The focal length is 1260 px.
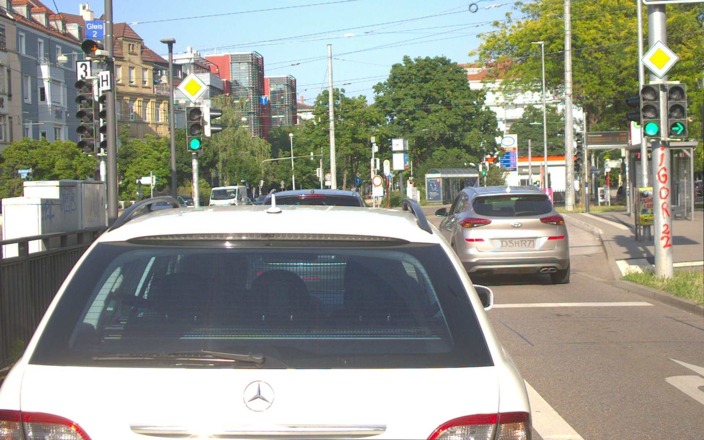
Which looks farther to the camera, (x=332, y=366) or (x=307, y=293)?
(x=307, y=293)

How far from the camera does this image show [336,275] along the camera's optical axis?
3.87 metres

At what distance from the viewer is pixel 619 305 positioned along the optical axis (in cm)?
1688

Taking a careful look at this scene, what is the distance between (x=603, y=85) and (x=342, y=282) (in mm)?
66050

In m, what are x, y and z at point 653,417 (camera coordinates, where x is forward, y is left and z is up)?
(8.75, -2.11, -1.40)

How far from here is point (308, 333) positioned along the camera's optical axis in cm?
374

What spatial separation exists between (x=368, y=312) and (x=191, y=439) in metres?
0.63

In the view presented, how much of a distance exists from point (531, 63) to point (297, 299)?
65804mm

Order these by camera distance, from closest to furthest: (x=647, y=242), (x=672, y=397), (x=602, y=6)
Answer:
(x=672, y=397) → (x=647, y=242) → (x=602, y=6)

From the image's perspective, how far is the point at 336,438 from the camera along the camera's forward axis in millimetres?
3477

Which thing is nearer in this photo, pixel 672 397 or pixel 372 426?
pixel 372 426

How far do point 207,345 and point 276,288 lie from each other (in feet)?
1.00

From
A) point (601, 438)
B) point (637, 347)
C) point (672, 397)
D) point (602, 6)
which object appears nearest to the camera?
point (601, 438)

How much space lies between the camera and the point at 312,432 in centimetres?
349

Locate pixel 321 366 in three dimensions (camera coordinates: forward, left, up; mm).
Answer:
(3548, 80, -425)

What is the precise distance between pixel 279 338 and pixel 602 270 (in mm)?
20370

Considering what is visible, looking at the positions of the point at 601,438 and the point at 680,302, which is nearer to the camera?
the point at 601,438

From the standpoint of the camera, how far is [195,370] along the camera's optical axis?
3.51m

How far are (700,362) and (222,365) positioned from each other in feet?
28.3

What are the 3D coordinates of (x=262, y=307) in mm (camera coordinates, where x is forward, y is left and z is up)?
(3639, 253, -264)

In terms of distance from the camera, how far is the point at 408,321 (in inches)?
144

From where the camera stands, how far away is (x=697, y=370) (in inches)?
428

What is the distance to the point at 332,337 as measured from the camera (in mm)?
3536
